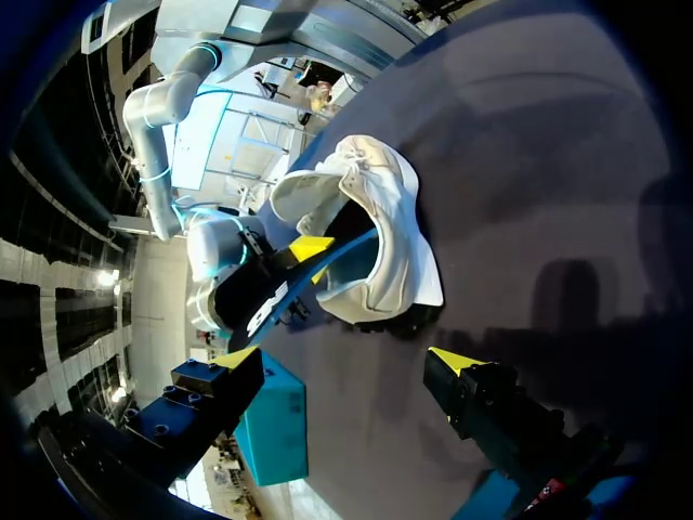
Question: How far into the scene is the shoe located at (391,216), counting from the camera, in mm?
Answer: 207 millimetres

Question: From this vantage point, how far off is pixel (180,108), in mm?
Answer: 323 millimetres

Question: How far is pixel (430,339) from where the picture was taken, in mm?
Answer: 226 millimetres

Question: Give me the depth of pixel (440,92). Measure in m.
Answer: 0.234 metres

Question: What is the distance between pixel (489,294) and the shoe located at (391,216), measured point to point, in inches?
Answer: 4.7 inches

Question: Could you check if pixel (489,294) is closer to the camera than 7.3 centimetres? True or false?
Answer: false

